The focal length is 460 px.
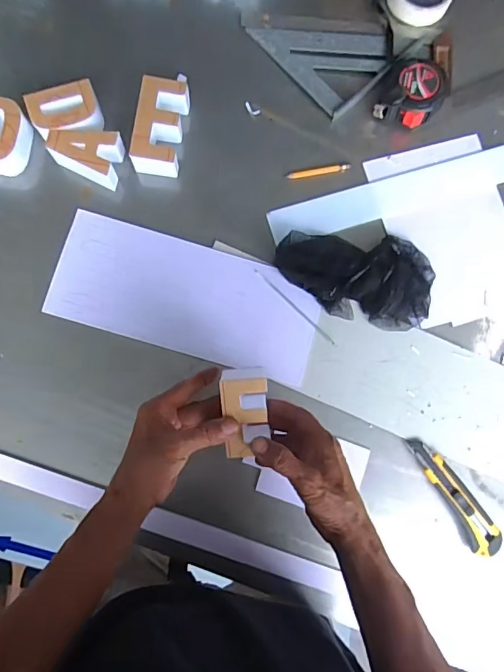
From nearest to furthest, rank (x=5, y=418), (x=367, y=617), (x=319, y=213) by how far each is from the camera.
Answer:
(x=367, y=617)
(x=5, y=418)
(x=319, y=213)

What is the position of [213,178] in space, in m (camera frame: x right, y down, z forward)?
(-0.052, -0.215, 0.631)

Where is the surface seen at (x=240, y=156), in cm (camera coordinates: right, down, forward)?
(-1.5, -24.6, 63.2)

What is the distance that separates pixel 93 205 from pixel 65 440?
0.304 meters

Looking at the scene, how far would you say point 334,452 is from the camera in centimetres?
45.7

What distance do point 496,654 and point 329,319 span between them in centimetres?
47.3

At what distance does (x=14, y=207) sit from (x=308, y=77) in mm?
432

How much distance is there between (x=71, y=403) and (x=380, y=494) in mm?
409

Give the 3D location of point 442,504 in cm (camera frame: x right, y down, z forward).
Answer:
(24.0, 21.3, 58.3)

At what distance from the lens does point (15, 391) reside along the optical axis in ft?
1.859

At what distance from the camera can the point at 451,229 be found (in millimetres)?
635

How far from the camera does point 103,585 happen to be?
16.01 inches

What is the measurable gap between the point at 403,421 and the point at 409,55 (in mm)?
507

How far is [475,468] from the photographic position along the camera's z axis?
59.5cm

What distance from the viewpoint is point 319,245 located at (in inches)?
23.54

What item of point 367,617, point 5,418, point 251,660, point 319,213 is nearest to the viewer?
point 251,660

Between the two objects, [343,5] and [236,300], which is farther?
[343,5]

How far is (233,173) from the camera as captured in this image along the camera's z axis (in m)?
0.631

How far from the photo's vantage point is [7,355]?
22.48 inches

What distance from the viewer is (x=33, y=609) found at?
36.4cm

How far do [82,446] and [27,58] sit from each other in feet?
1.832

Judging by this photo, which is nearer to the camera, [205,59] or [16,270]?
[16,270]

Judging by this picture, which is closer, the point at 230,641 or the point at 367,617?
the point at 230,641
